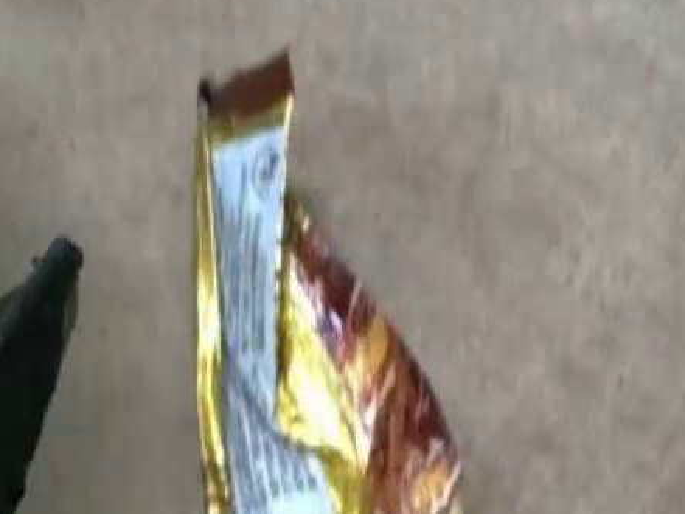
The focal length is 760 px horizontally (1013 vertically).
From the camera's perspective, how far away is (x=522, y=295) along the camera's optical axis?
264mm

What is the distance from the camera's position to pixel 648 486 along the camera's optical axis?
236 millimetres

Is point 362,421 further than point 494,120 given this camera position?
No

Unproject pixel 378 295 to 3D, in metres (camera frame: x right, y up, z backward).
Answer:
(0.012, -0.010, -0.256)

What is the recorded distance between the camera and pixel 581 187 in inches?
11.41

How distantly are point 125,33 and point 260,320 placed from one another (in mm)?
124

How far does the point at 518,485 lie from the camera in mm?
233

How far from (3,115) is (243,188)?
103mm

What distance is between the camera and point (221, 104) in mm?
251

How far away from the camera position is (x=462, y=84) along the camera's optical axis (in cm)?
30.8

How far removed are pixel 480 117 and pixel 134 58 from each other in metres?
0.137

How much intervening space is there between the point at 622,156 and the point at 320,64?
12.2 centimetres

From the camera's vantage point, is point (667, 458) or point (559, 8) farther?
point (559, 8)

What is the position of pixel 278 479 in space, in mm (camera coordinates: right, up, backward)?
(-18, -49, -218)

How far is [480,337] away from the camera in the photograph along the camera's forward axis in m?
0.255

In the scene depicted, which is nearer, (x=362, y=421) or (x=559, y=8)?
(x=362, y=421)

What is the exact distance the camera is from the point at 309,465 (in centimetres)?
21.9

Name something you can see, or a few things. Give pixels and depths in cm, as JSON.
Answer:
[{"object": "wrapper", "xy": [330, 471], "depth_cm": 21.8}]
